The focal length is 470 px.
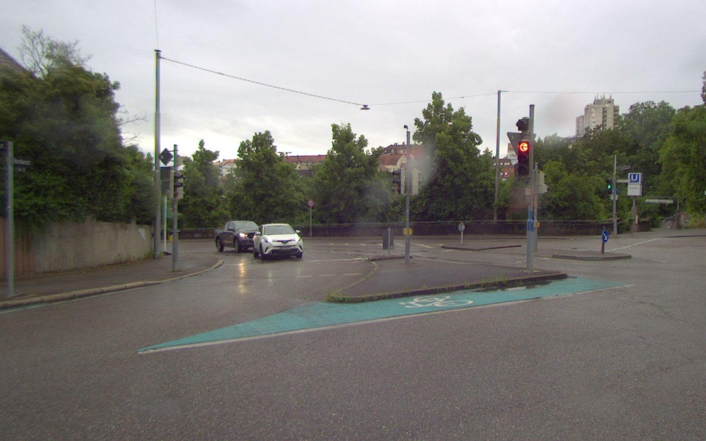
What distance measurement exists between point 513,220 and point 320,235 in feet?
49.1

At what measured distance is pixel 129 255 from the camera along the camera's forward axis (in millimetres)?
19066

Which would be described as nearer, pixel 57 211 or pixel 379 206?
pixel 57 211

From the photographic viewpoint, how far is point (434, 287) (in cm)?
920

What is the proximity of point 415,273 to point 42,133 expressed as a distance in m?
11.2

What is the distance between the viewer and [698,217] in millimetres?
27276

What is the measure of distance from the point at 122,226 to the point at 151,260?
1.64 metres

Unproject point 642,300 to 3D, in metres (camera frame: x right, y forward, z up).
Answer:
(4.92, 7.69, -1.30)

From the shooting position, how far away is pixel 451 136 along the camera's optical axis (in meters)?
33.2

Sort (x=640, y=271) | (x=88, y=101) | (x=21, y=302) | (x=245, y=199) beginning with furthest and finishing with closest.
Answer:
(x=245, y=199) → (x=88, y=101) → (x=640, y=271) → (x=21, y=302)

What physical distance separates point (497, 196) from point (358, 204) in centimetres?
1239

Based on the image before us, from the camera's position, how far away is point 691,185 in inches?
1205

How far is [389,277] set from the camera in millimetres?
10622

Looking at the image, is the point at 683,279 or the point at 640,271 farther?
the point at 640,271

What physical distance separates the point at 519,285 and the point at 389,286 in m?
2.75

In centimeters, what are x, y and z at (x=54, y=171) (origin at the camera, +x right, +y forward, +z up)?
(-884, 1454, 140)

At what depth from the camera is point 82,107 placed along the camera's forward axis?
13868 mm

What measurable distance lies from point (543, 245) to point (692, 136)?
20.8 metres

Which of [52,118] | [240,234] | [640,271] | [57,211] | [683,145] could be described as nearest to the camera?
[640,271]

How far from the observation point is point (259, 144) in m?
45.5

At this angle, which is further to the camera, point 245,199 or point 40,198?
point 245,199

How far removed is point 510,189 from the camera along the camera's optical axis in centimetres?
2961

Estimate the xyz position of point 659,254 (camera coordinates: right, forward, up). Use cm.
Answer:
(983, 1446, -105)
